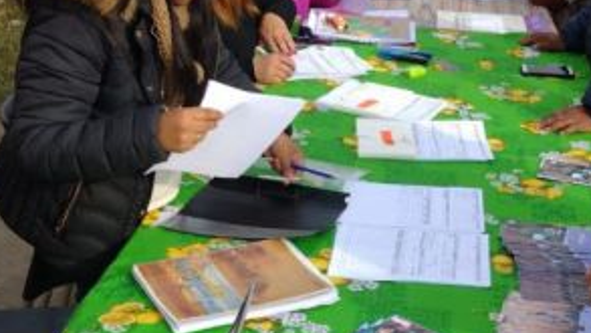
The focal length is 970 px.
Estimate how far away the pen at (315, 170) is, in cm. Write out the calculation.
Edges: (293, 165), (336, 176)
Actual span parallel to the image plane ≈ 11.3 cm
Span in the image = sqrt((336 - 293)^2 + (176 - 165)^2) = 44 px
Distance from the camera = focal length * actual span / span in the image = 970 * 11.3 / 44 = 249.1 cm
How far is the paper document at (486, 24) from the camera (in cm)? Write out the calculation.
Edges: (435, 19), (526, 26)
Actual span parallel to the image plane ≈ 37.5 cm
Span in the image = sqrt((526 - 435)^2 + (26 - 19)^2) = 91 px
Distance from the camera = focal length * actual span / span in the image = 970 * 37.5 / 91 = 399.7 cm
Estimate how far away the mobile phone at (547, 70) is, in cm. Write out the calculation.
Edges: (519, 69), (575, 73)
Actual span parallel to the image plane ≈ 19.2 cm
Span in the image = sqrt((575 - 519)^2 + (73 - 69)^2) = 56 px
Distance from the camera = focal length * actual span / span in the image = 970 * 19.2 / 56 = 332.6 cm
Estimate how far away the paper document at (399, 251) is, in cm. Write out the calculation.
Edges: (331, 251), (489, 260)
Actual span parallel to the image plane ≈ 34.1 cm
Span in the image = sqrt((489 - 331)^2 + (260 - 251)^2) = 158 px
Distance from the camera = focal length * actual span / span in the image = 970 * 34.1 / 158 = 209.3 cm
